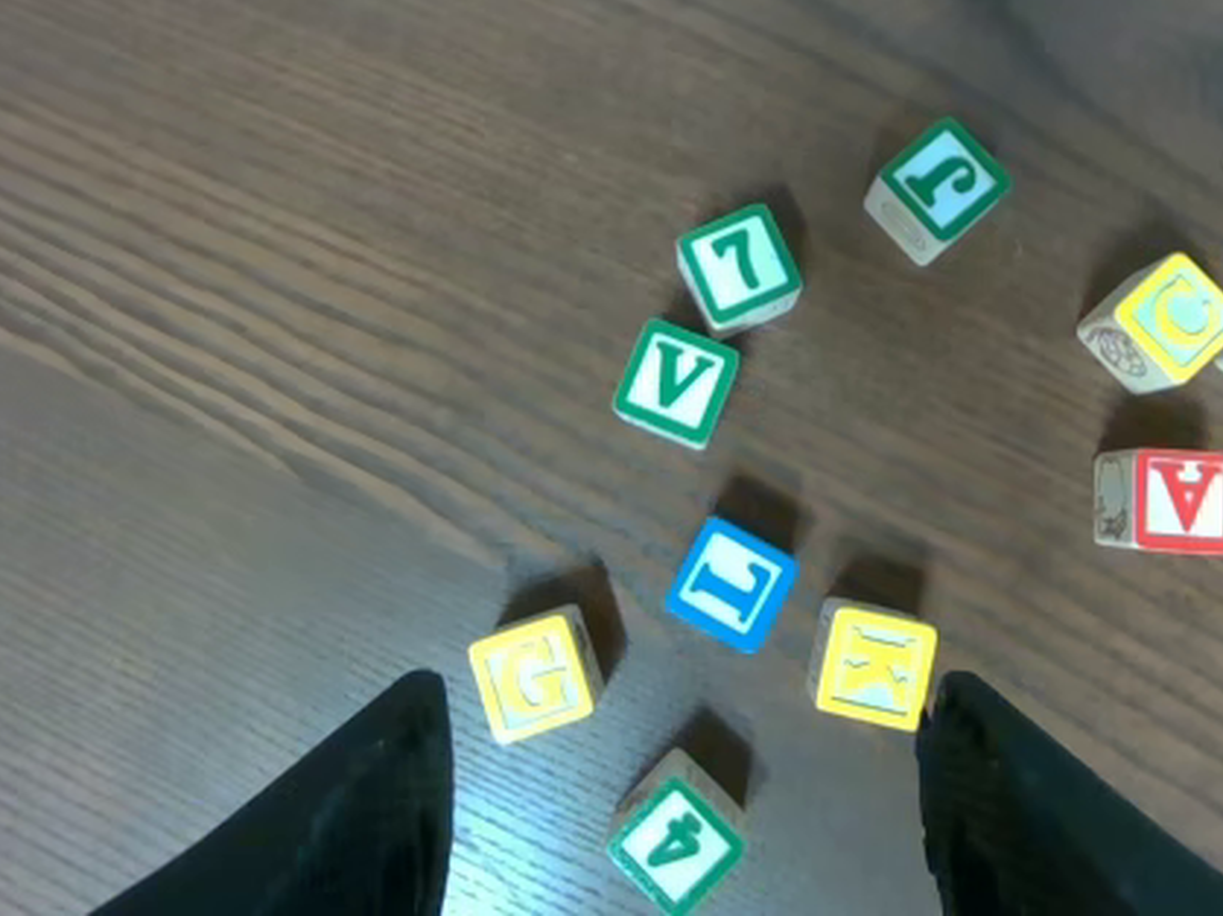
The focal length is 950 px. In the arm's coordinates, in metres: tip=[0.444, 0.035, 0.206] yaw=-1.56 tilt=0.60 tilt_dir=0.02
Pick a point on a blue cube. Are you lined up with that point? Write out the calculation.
Blue cube: pixel (725, 596)
Going straight down, the gripper lands at: (675, 598)
Offset right in the image ≈ 0.015 m
Offset up in the image ≈ 0.001 m
Image right, in the arm's axes = (cos(yaw), sin(yaw)) = (cos(-1.56), sin(-1.56)) = (0.011, -1.000)
Image up, in the arm's axes = (-sin(yaw), cos(yaw)) = (1.000, 0.011)
Move = offset right × image right + offset up × image up = 0.015 × (0.011, -1.000) + 0.001 × (1.000, 0.011) = (0.001, -0.015) m
Target = tip + move = (0.444, 0.035) + (0.001, -0.015) = (0.445, 0.020) m
Distance to move = √(0.001² + (-0.015)²) = 0.015 m
Lined up (within 0.02 m)? 0.015 < 0.02, so yes
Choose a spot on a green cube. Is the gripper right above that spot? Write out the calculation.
Green cube: pixel (739, 269)
Going straight down, the gripper lands at: (675, 598)
Offset right in the image ≈ 0.018 m
Offset up in the image ≈ 0.097 m
Image right, in the arm's axes = (cos(yaw), sin(yaw)) = (cos(-1.56), sin(-1.56)) = (0.011, -1.000)
Image up, in the arm's axes = (-sin(yaw), cos(yaw)) = (1.000, 0.011)
Move = offset right × image right + offset up × image up = 0.018 × (0.011, -1.000) + 0.097 × (1.000, 0.011) = (0.097, -0.017) m
Target = tip + move = (0.444, 0.035) + (0.097, -0.017) = (0.541, 0.018) m
Distance to move = √(0.097² + (-0.017)²) = 0.098 m
Lined up (within 0.02 m)? 0.098 ≥ 0.02, so no
